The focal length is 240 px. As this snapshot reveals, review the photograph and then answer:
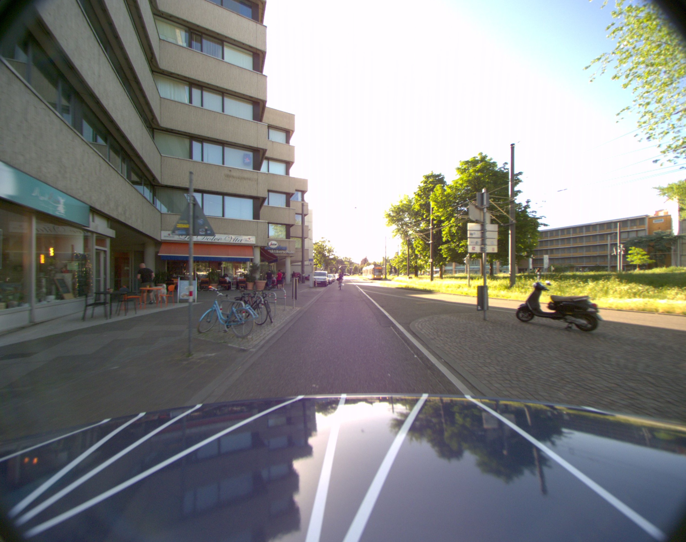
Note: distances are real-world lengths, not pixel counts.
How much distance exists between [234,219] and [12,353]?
14846 mm

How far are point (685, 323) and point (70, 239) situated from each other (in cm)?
2042

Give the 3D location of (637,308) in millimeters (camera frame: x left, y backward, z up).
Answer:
(-11089, -9123, -1322)

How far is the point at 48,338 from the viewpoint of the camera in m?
5.55

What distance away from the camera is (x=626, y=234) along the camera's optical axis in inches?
2601

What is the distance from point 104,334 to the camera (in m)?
6.08

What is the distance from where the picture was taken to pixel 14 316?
5.51 meters

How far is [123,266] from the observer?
18170 millimetres

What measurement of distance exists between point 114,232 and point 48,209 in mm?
6833

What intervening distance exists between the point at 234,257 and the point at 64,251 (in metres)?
9.88

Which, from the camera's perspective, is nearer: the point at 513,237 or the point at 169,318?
the point at 169,318

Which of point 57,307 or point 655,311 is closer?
point 57,307

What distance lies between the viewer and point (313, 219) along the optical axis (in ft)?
183

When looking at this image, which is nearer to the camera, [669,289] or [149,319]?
[149,319]

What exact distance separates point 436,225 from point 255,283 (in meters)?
23.0

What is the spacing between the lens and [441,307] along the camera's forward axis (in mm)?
11454

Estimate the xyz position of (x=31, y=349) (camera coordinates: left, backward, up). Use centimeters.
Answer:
(634, -487, -153)

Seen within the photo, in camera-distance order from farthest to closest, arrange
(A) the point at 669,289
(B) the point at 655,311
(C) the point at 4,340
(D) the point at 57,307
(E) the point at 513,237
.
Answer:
(E) the point at 513,237 > (A) the point at 669,289 > (B) the point at 655,311 > (D) the point at 57,307 > (C) the point at 4,340

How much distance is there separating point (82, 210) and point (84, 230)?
24.3 inches

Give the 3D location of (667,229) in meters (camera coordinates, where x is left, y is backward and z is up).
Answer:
(-80.82, -60.16, 10.93)

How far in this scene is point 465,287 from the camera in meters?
22.3

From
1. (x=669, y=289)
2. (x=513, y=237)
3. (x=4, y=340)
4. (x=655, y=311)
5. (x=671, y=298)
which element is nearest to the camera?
(x=4, y=340)

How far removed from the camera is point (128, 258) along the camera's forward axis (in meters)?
18.3
